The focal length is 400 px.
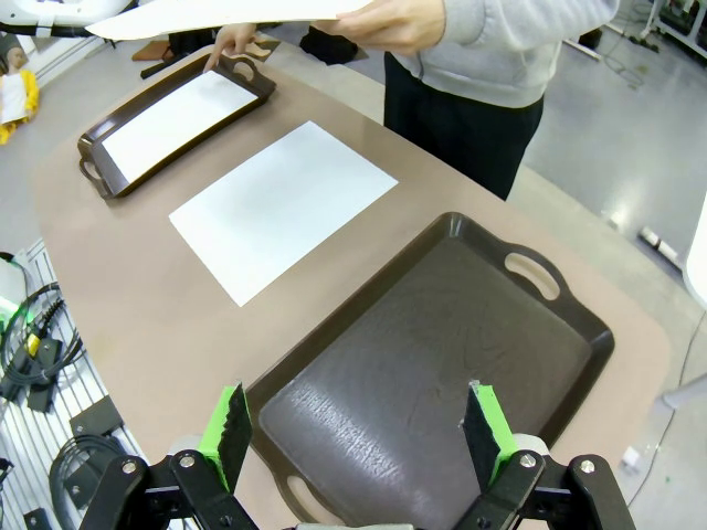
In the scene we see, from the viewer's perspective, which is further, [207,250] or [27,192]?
[27,192]

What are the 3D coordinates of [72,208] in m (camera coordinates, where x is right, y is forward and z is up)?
(-0.538, 0.623, 0.125)

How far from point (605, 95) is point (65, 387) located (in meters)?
3.092

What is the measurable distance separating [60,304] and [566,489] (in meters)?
0.900

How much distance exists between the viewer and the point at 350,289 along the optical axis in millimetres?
508

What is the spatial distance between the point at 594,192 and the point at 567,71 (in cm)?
119.9

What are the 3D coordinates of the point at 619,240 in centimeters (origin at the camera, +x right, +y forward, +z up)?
(123.3, 158.1, 15.7)

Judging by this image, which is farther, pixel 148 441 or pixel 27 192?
pixel 27 192

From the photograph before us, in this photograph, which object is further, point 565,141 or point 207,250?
point 565,141

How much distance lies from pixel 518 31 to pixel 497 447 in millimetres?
470

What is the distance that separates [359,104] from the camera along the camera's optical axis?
81.46 inches

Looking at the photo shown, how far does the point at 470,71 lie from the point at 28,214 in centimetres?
246.3

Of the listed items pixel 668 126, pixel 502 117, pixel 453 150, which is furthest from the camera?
pixel 668 126

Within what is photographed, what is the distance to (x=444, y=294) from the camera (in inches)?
19.32

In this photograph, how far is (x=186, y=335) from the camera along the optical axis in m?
0.489

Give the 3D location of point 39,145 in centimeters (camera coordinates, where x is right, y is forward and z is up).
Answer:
(-227.4, 213.4, 92.8)

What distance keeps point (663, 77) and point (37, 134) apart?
505.5 centimetres

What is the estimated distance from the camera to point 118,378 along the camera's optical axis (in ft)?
1.514

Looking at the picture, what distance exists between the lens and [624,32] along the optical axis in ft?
8.951

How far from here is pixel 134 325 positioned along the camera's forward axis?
499 mm

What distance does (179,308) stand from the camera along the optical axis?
509 mm

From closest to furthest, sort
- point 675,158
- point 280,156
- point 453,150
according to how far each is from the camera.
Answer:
1. point 280,156
2. point 453,150
3. point 675,158

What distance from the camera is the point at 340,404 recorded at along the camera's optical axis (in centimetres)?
43.2
